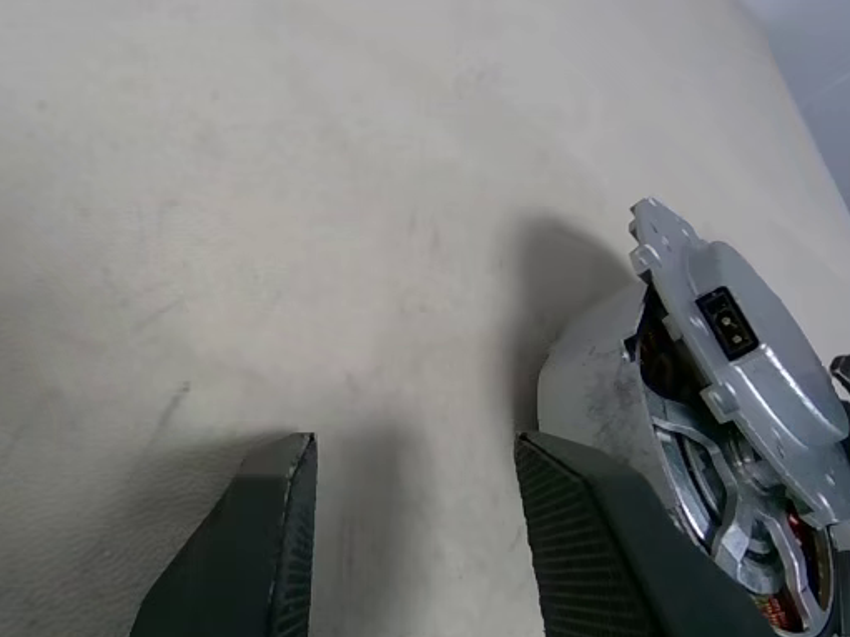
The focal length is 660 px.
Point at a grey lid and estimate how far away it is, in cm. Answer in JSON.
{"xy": [769, 388], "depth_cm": 12.6}
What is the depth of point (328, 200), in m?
0.129
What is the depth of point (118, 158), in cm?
10.4
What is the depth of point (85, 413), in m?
0.084
